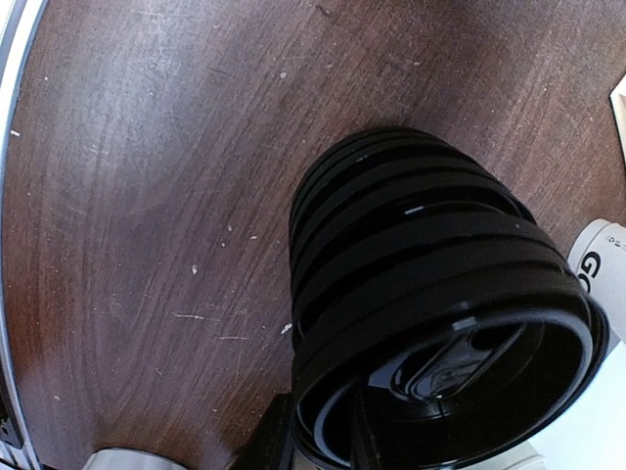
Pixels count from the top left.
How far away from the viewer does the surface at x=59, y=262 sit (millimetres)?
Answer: 144 millimetres
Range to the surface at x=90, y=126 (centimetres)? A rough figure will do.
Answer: 12 centimetres
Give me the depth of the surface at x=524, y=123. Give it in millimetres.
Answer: 157 millimetres
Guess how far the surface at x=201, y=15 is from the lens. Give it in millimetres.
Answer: 109 millimetres
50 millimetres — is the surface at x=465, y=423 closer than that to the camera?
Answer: nope
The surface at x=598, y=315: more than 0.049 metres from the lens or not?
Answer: yep
